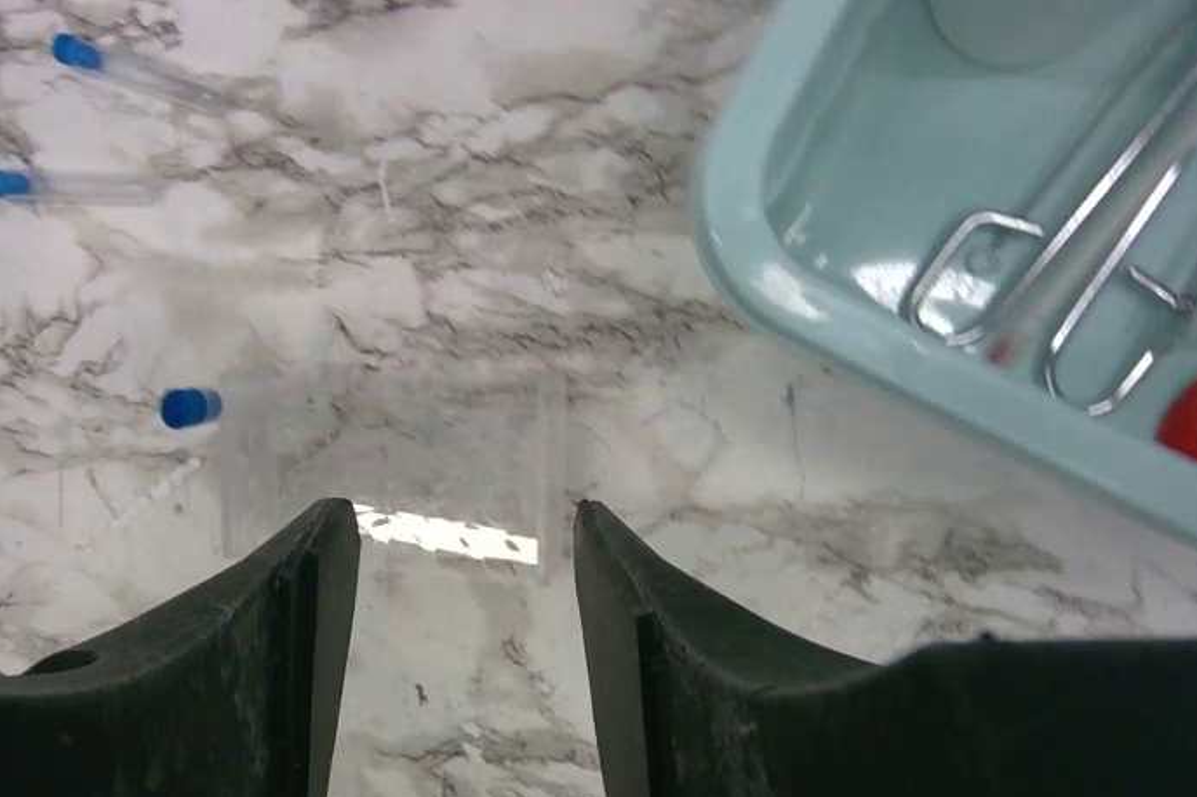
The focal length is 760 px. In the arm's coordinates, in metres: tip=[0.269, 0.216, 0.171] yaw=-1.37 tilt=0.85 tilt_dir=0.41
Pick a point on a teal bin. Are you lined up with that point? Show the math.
Teal bin: pixel (922, 112)
Where the gripper would land if lowered straight down: (570, 449)
Gap right in the image ≈ 0.124 m
Gap up in the image ≈ 0.120 m
Image right, in the arm's axes = (cos(yaw), sin(yaw)) = (cos(-1.37), sin(-1.37)) = (0.199, -0.980)
Image up, in the arm's axes = (-sin(yaw), cos(yaw)) = (0.980, 0.199)
Move = gap right × image right + gap up × image up = 0.124 × (0.199, -0.980) + 0.120 × (0.980, 0.199) = (0.142, -0.098) m
New position = tip + move = (0.269, 0.216) + (0.142, -0.098) = (0.411, 0.118) m
Distance to move = √(0.142² + (-0.098)²) = 0.173 m
Lined up (within 0.02 m)? 0.173 ≥ 0.02, so no
